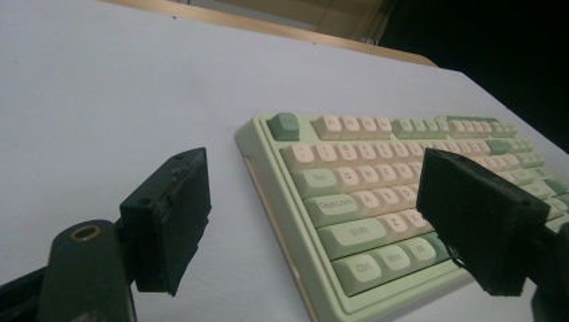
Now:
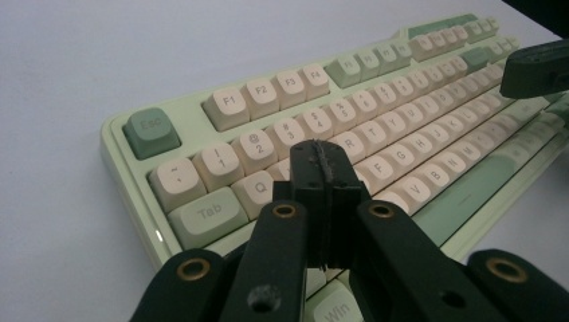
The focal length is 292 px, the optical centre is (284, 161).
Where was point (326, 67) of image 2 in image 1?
[390, 122]
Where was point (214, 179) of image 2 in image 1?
[321, 162]
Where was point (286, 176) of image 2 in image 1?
[363, 175]
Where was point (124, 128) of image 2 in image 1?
[267, 121]
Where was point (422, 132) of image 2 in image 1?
hidden
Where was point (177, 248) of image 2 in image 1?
[297, 193]
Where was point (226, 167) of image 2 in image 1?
[329, 157]
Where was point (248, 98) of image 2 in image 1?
[343, 125]
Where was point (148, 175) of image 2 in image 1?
[280, 149]
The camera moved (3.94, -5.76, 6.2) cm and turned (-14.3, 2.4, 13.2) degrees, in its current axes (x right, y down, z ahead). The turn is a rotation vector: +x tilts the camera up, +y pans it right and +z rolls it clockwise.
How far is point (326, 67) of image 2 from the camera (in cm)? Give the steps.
In image 1: (390, 122)
Lens distortion: small
Corrected for the turn = (390, 122) rotated by (14.3, -2.4, -13.2) degrees = (363, 21)
Parallax in y = 21 - 67 = -46 px
Pixels from centre = 21 - 161 = -140 px
Depth = (focal length × move down - pixels from centre × move ahead) / parallax = (292 × (-5.76) - (-140) × 6.2) / (-46) = (-1681.92 - (-868)) / (-46) = -813.92 / (-46) = 17.7 cm
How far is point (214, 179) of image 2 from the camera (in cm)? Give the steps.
In image 1: (321, 162)
Lens distortion: small
Corrected for the turn = (321, 162) rotated by (14.3, -2.4, -13.2) degrees = (300, 81)
Parallax in y = 81 - 179 = -98 px
Pixels from centre = 81 - 161 = -80 px
Depth = (focal length × move down - pixels from centre × move ahead) / parallax = (292 × (-5.76) - (-80) × 6.2) / (-98) = (-1681.92 - (-496)) / (-98) = -1185.92 / (-98) = 12.1 cm
